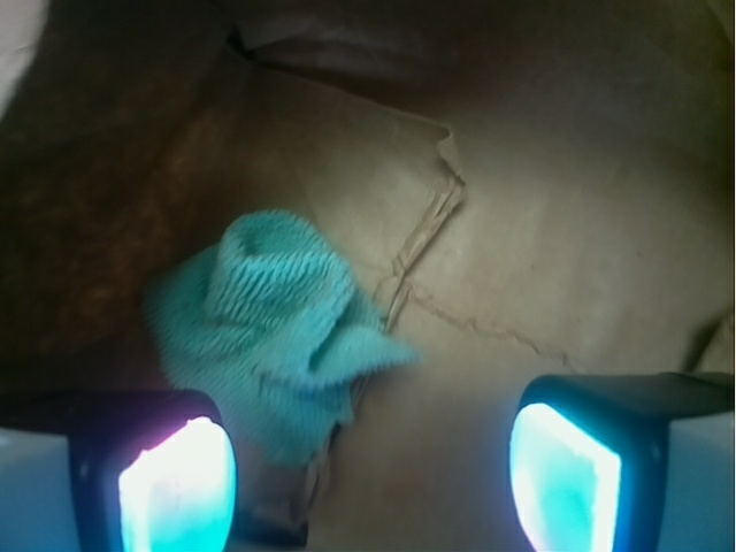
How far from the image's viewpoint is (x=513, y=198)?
133 millimetres

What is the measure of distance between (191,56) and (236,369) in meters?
0.101

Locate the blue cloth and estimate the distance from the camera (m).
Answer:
(270, 334), 0.116 m

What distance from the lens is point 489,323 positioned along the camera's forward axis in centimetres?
13.3

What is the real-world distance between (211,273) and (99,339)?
5.9 centimetres

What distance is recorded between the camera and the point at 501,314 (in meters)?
0.133

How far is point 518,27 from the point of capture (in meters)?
0.112

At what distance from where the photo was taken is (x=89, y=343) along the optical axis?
140mm

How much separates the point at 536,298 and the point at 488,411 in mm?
43

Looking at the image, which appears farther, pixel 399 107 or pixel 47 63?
pixel 399 107

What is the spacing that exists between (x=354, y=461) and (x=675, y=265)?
13.3 centimetres

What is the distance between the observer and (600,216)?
0.419ft

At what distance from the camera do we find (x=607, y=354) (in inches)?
4.97

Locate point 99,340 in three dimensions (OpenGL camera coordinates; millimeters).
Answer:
(-97, -23, -142)

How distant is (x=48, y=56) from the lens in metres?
0.090

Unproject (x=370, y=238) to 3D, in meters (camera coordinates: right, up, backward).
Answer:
(0.008, 0.016, -0.138)

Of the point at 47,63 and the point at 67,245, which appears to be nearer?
the point at 47,63

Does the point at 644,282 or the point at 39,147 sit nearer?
the point at 39,147
